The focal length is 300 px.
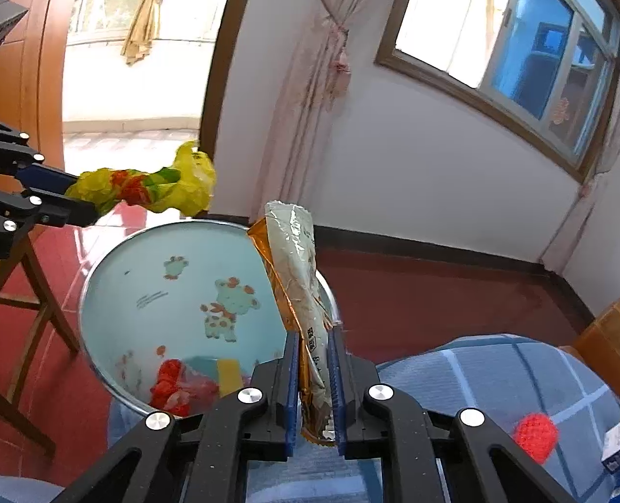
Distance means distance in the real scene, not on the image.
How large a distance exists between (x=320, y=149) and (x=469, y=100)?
29.15 inches

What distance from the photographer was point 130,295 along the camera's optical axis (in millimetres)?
273

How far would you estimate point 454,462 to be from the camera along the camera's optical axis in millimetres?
53

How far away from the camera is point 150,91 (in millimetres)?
2118

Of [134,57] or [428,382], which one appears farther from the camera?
[134,57]

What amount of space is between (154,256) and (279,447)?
0.924 ft

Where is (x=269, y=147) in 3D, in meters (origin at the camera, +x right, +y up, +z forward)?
(-0.145, 0.375, 1.026)

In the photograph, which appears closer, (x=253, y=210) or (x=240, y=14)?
(x=240, y=14)

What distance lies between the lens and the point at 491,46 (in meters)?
0.958

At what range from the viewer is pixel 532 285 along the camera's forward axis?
1.832 meters

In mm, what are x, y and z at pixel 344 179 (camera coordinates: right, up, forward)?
(147, 307, 1243)

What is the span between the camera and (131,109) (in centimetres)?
215.2

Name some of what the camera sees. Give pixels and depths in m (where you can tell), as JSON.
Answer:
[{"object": "long orange-and-white snack wrapper", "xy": [296, 259]}, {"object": "red knitted ball", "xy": [536, 431], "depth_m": 0.155}, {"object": "wooden stool", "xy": [22, 308]}]

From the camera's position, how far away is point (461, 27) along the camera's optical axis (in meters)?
0.911

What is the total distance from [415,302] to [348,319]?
39.0 cm

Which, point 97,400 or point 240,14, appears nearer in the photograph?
point 97,400

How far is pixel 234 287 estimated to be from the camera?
35.3cm

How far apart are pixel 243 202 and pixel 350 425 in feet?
3.922
